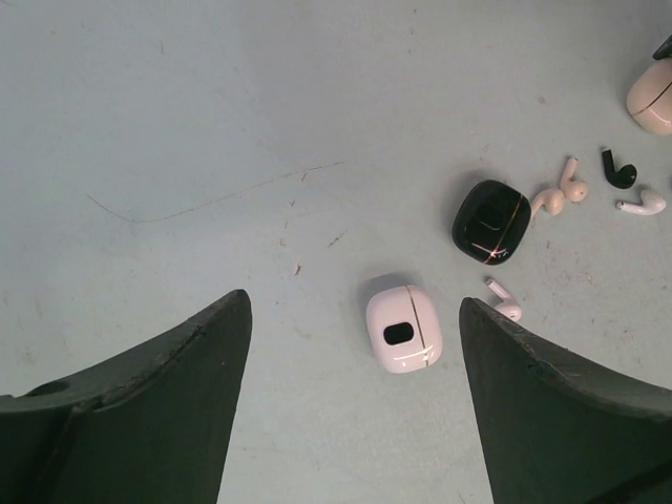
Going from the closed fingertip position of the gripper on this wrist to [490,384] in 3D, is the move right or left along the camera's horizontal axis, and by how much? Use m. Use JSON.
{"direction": "right", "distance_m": 0.035}

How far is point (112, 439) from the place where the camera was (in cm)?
7.4

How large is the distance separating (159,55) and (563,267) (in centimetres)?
31.2

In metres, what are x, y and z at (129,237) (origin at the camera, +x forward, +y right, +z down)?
(0.297, -0.133, -0.009)

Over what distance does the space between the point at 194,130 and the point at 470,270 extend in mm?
208

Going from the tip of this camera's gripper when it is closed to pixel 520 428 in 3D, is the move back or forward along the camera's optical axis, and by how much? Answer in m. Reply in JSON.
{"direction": "back", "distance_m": 0.056}

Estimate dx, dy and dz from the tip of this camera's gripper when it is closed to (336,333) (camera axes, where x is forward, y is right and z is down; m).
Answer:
(0.150, -0.004, 0.036)

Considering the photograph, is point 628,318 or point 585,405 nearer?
point 585,405

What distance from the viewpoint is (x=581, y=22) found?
1.055 feet

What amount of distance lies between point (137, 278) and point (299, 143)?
138 millimetres

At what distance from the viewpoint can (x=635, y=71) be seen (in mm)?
321

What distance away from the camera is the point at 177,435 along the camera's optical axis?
0.328 feet

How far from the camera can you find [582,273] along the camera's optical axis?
31.0cm

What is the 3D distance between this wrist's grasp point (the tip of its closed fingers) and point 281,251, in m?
0.16

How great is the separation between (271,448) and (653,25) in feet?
1.34

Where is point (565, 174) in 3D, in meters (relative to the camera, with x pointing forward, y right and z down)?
(0.311, 0.163, -0.055)

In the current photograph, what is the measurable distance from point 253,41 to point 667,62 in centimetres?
28.6

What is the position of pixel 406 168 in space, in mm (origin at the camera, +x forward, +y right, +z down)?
(309, 49, -57)

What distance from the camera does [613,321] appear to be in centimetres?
30.9

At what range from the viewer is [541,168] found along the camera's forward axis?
12.32 inches

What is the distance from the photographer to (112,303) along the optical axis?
29.4 cm

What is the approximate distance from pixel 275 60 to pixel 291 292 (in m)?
0.16

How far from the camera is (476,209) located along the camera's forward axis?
0.29 meters
